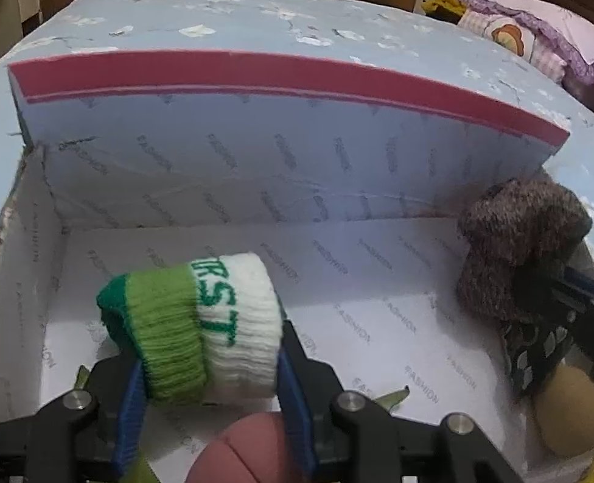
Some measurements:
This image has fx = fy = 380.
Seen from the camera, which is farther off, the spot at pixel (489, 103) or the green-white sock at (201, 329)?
the spot at pixel (489, 103)
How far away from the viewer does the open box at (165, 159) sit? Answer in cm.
13.6 centimeters
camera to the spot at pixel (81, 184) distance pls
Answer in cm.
13.3 centimeters
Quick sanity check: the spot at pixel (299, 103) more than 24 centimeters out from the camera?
no
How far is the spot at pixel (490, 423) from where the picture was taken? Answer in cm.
15.1 centimeters
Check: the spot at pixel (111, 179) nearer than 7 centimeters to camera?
no
